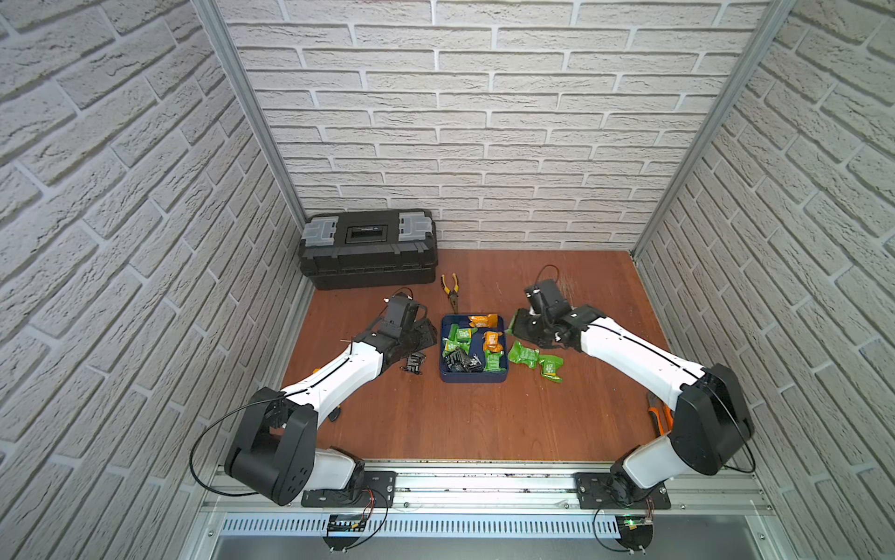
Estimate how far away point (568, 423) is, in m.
0.855
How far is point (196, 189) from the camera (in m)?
0.693
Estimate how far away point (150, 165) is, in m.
0.589
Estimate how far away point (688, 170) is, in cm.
97.8
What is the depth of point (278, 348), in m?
1.036
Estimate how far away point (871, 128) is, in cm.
54.7
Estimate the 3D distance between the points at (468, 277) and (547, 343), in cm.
43.3
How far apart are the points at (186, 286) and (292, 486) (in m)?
0.482
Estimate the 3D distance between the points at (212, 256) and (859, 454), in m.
1.281
